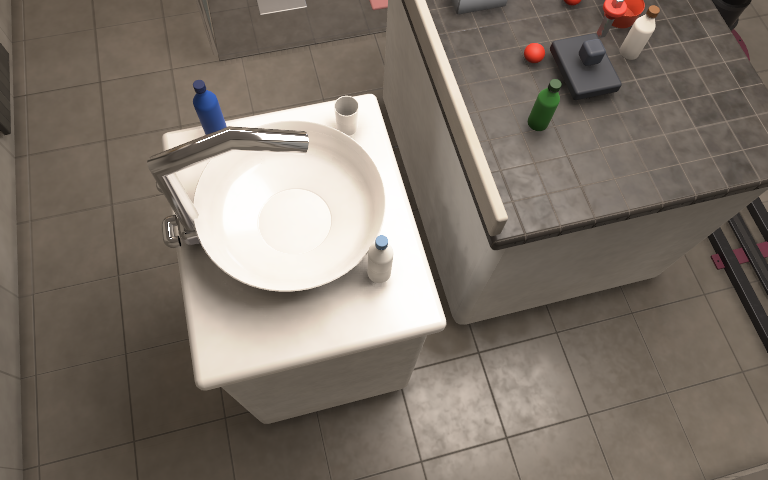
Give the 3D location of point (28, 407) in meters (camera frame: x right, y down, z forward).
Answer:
(-1.189, 0.560, 2.028)

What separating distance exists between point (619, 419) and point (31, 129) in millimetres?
2512

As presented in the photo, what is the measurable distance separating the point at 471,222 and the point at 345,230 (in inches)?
16.94

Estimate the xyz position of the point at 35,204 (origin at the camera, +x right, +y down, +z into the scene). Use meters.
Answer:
(-1.339, -0.136, 2.331)

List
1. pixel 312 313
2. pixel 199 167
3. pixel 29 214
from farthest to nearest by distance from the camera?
1. pixel 29 214
2. pixel 199 167
3. pixel 312 313

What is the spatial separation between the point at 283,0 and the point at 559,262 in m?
1.827

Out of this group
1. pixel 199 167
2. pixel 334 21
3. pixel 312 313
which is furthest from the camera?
pixel 334 21

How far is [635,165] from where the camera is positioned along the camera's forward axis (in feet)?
5.000

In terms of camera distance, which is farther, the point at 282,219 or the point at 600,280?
the point at 600,280

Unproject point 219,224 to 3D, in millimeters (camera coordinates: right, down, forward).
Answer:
(-372, -35, 1373)

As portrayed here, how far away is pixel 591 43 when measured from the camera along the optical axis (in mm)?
1533

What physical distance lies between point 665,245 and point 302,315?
1.204m

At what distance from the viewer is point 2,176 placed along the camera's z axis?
2.268m

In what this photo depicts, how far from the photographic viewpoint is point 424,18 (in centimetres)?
159.0

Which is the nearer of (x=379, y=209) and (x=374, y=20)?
(x=379, y=209)

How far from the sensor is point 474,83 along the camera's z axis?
1610 mm

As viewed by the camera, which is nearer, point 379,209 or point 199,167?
point 379,209

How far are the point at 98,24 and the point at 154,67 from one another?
364 mm

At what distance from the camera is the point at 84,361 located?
209.7 cm

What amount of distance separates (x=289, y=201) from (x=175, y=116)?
4.339ft

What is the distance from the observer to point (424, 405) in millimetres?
2078

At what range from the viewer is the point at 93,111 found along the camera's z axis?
251.2 cm

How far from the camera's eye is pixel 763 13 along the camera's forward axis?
9.423 feet
